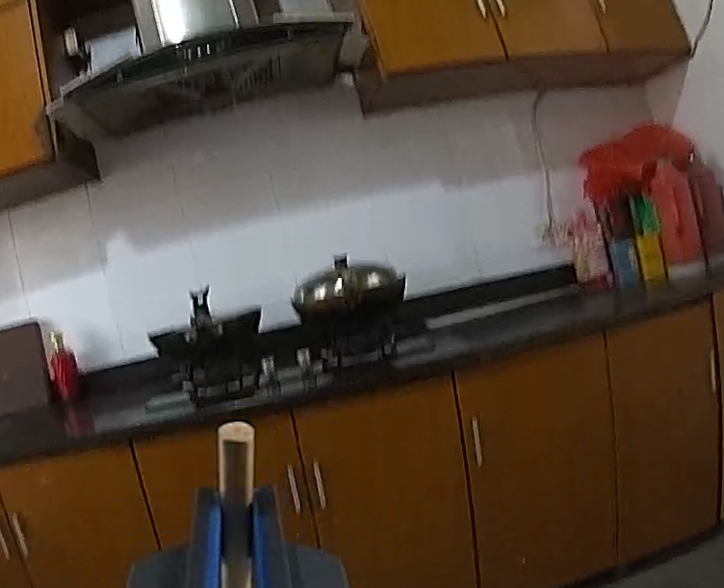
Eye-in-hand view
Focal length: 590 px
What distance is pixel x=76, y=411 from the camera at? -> ~148.7cm
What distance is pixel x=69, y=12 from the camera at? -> ~168.1cm
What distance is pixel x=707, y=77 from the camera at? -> ~164.6cm
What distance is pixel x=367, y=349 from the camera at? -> ~150.9cm
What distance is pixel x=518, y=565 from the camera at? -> ~137.0cm
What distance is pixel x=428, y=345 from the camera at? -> ~150.6cm
